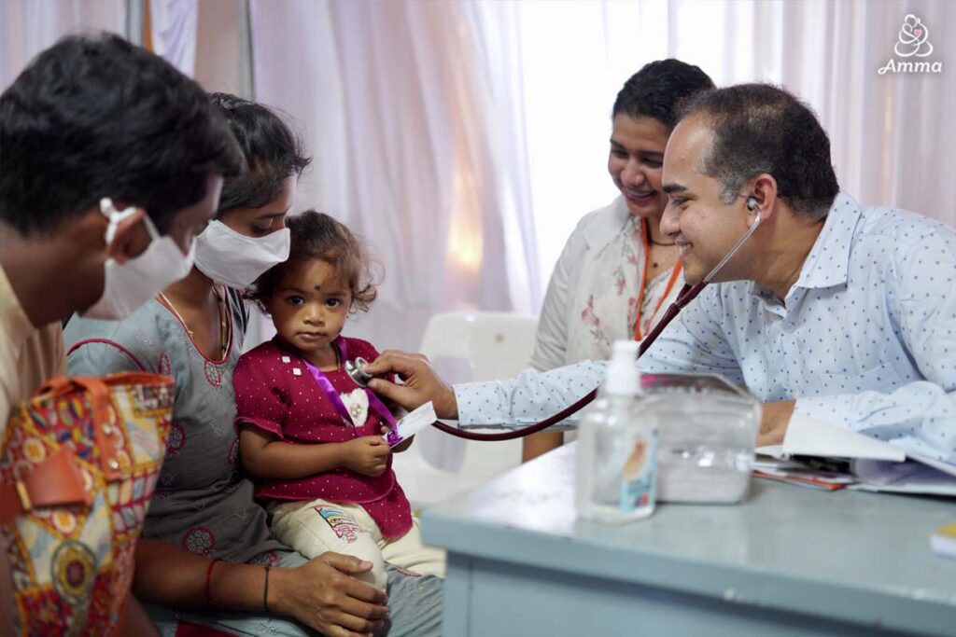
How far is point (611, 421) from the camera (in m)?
1.133
